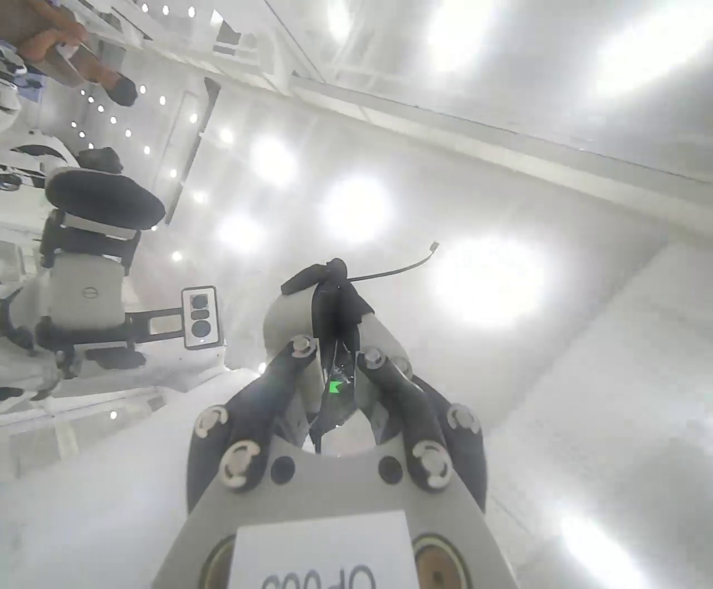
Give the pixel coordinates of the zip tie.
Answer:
[397, 271]

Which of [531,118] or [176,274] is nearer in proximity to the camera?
[531,118]

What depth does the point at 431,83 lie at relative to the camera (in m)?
2.855

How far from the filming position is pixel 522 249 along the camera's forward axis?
8.454 feet

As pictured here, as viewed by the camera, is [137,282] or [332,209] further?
[137,282]

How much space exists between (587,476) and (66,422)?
6940mm

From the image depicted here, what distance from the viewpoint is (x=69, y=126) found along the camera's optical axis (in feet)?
18.566

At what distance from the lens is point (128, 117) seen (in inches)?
216.49

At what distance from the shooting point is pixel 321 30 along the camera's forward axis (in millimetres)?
3378

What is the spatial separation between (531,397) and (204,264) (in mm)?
5292

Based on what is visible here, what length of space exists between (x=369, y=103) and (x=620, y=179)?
8.810 feet

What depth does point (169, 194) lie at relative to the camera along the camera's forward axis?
5093 mm

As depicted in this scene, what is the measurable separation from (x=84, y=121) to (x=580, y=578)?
11.410 meters

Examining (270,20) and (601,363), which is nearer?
(601,363)

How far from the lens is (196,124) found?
485.5 cm

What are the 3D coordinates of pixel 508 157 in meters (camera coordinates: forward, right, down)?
(2.536, 1.688, -1.380)

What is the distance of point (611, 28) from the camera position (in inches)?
74.60

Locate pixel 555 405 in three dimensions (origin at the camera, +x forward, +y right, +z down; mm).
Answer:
(2442, 2091, 1104)
